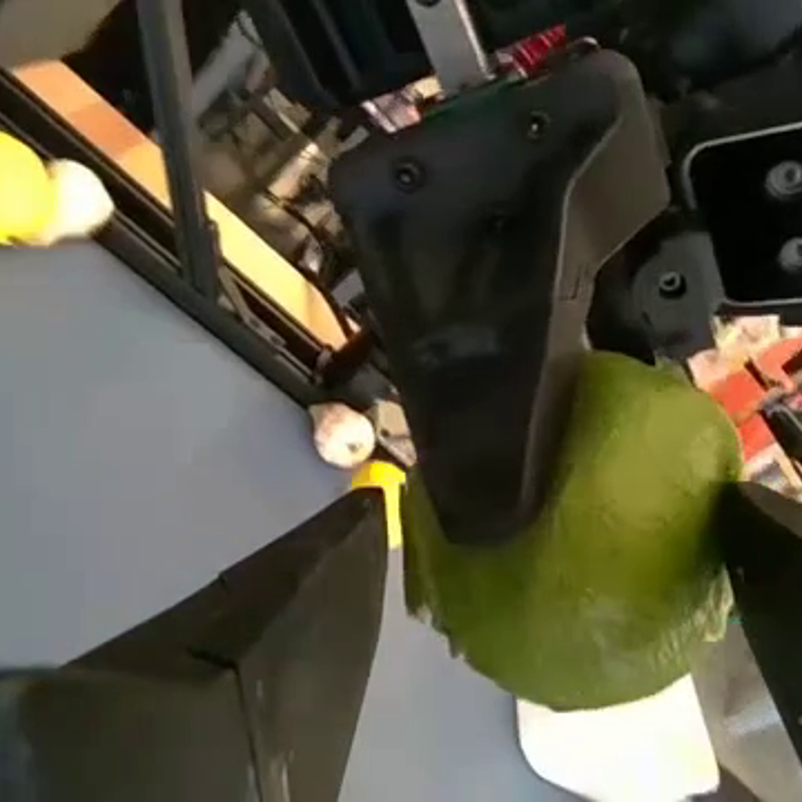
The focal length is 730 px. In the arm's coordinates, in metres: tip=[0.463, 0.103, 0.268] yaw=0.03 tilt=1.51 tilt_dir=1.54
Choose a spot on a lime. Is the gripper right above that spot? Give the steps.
Lime: at (593, 535)
Where the gripper would land: (545, 527)
Gap right in the picture: about -0.005 m (measured in the arm's xy plane; from this camera angle, the point appears right of the landing spot)
Gap up in the picture: about -0.017 m
Picture right, in the arm's axes = (cos(yaw), sin(yaw)) = (cos(0.03), sin(0.03)) = (1.000, 0.030)
Picture up, in the arm's axes = (-sin(yaw), cos(yaw)) = (-0.030, 1.000)
Move = gap right * picture right + gap up * picture up = -0.005 * (1.000, 0.030) + (-0.017) * (-0.030, 1.000) = (-0.004, -0.017) m
Target = tip + move = (0.463, 0.103) + (-0.004, -0.017) = (0.459, 0.086) m
Length of the move = sqrt((-0.004)^2 + (-0.017)^2) = 0.017 m
Lined up (within 0.02 m)? 0.017 < 0.02, so yes
